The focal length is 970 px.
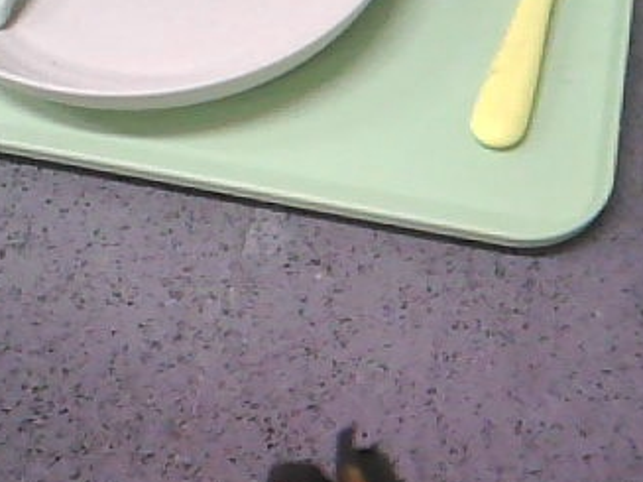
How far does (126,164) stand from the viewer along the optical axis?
0.375m

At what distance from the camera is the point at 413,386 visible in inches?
13.05

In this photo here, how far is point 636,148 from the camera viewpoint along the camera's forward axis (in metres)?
0.386

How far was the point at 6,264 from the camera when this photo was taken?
36.3cm

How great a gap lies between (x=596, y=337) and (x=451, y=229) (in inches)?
2.52

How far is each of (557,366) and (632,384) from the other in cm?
2.5

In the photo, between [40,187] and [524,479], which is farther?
[40,187]

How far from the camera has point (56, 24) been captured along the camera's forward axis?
42.5 cm

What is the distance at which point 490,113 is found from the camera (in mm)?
387

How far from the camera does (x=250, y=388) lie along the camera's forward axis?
1.091 feet

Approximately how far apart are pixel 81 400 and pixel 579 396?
17.0cm

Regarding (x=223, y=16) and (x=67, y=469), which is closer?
(x=67, y=469)

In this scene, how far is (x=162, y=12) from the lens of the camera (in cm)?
43.0

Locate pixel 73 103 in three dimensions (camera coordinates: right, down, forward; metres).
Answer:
(-0.096, -0.053, 0.378)

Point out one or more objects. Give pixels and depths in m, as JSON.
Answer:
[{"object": "tray", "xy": [341, 144], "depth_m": 0.389}]

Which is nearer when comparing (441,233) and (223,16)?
(441,233)

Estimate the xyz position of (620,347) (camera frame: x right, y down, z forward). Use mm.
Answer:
(104, 37, 337)

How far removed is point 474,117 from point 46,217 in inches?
6.82
